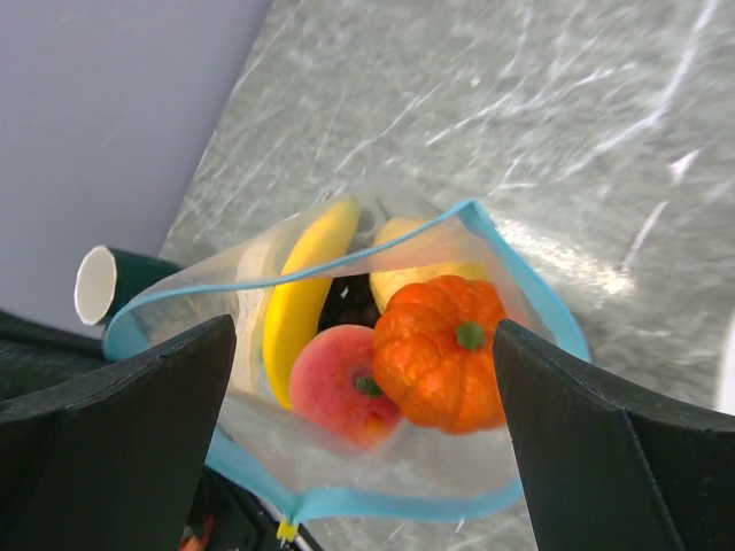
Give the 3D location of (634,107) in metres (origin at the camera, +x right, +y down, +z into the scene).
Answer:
(0.185, -0.119, 0.320)

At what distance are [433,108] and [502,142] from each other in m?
0.079

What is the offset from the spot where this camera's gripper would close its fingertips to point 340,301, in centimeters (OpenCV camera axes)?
(-1.9, 0.1, 16.4)

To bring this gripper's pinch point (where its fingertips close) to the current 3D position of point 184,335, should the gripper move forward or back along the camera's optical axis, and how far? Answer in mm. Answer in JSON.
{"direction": "back", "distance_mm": 26}

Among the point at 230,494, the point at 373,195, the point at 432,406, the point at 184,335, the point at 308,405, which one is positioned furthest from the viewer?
the point at 230,494

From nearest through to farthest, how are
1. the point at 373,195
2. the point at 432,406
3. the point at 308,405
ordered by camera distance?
the point at 432,406 → the point at 308,405 → the point at 373,195

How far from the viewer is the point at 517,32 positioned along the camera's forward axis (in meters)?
0.377

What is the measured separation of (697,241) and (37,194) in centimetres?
63.6

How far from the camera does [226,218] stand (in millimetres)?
548

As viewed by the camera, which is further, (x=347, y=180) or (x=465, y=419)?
(x=347, y=180)

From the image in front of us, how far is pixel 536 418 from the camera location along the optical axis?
10.8 centimetres

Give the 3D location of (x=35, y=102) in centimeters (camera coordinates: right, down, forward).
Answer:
(-35.9, -17.9, 47.0)

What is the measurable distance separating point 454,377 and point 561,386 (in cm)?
10.9

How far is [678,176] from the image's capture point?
299 mm

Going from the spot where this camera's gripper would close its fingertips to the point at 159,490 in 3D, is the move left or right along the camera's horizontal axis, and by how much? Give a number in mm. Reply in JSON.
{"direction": "left", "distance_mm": 43}

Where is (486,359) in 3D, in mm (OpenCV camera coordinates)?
(50, 39, 204)

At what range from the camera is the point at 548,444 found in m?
0.100

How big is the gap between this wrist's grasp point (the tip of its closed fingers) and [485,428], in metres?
0.098

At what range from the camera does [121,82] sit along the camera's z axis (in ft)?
1.698

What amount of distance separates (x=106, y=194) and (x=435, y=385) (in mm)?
532

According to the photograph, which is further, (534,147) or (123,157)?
(123,157)

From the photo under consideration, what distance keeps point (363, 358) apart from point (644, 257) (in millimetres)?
204

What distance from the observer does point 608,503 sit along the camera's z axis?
0.242 ft

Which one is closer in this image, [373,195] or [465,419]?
[465,419]

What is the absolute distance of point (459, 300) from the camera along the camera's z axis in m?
0.220

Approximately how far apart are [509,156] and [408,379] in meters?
0.232

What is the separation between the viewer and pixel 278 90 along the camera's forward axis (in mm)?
532
